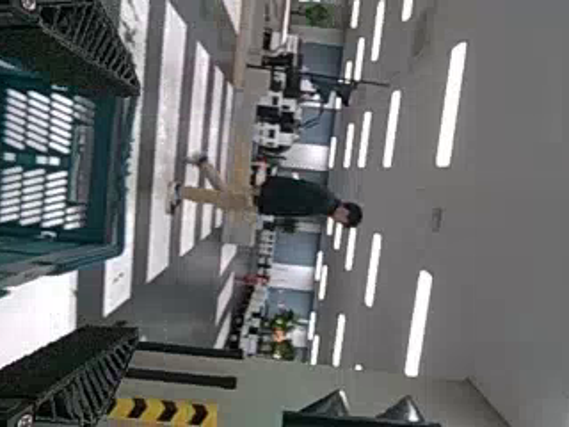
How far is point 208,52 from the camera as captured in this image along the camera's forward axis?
170.90 inches

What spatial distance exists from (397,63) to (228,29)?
2957 millimetres

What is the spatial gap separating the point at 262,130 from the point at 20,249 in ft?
29.511

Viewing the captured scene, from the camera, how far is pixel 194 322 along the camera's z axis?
17.164 feet

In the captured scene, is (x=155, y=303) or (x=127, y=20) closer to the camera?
(x=127, y=20)

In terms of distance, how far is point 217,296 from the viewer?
22.655ft

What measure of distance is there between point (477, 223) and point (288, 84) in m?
7.561

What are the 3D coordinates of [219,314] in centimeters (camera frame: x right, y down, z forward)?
(-122.7, 190.2, 729.7)

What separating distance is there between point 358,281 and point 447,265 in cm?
394.8

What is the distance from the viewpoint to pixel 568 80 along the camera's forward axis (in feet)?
7.654

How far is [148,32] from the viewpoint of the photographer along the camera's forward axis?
2.637m

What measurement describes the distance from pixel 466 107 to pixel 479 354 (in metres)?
2.260

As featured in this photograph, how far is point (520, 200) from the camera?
2700 millimetres

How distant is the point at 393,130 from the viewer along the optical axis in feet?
20.899

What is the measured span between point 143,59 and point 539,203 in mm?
2794

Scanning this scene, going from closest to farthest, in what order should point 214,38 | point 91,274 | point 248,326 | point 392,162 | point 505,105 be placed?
1. point 91,274
2. point 505,105
3. point 214,38
4. point 392,162
5. point 248,326

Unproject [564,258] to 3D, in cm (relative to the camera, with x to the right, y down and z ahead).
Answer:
(161.0, 26.1, 219.8)

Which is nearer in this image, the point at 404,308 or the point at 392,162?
the point at 404,308

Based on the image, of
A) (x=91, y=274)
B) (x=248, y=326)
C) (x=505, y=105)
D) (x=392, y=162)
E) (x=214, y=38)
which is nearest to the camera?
(x=91, y=274)

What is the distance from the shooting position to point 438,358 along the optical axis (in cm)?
373.0

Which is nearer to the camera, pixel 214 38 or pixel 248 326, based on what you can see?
pixel 214 38

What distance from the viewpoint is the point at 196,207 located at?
4581mm

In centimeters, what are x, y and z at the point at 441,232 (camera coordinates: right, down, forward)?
(162.7, 19.3, 398.3)
